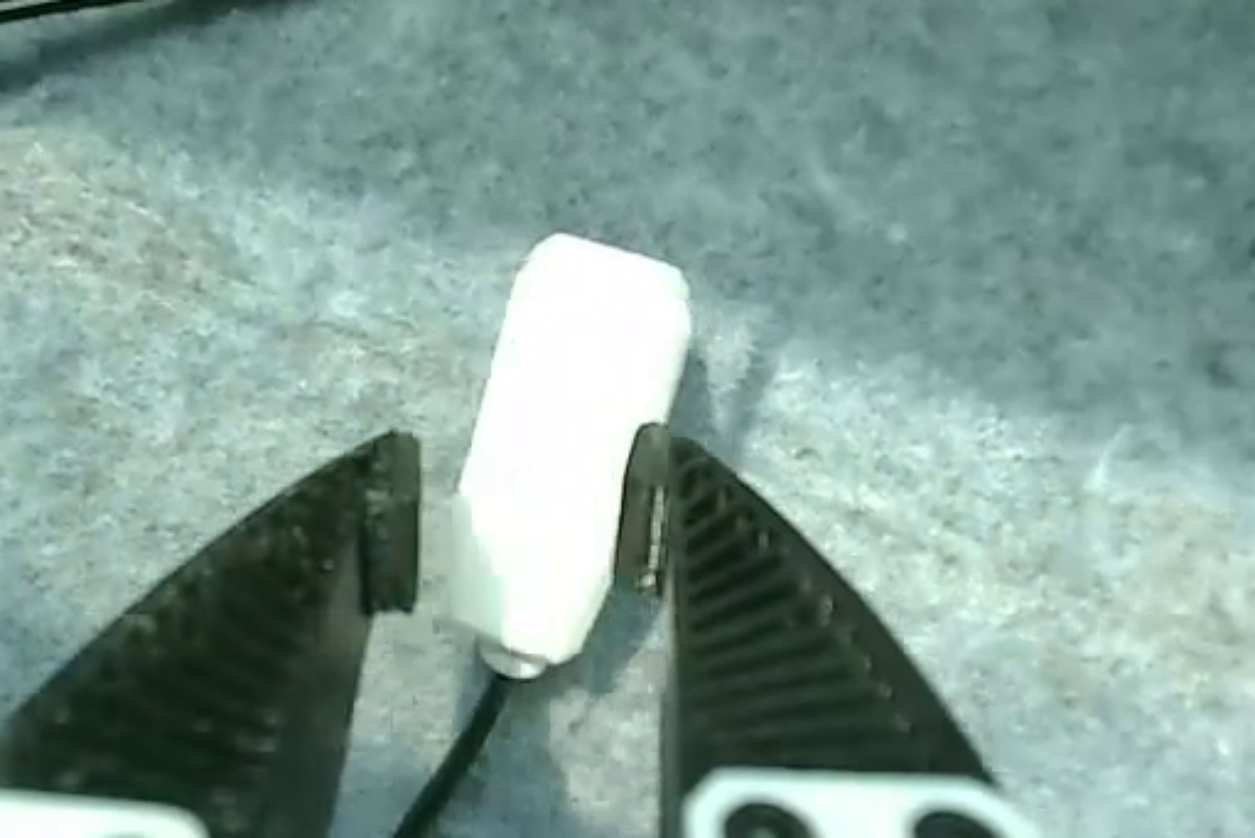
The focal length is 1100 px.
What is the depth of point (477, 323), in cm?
15.8
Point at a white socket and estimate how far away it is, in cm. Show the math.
Position in the image: (578, 372)
Endpoints: (496, 669), (621, 250)
Apparent size = sqrt((621 - 496)^2 + (669 - 250)^2) = 437 px
Actual size: about 5.5 cm
Depth = focal length * actual size / apparent size = 1100 * 5.5 / 437 = 13.8 cm
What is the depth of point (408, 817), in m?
0.161
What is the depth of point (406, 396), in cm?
15.9
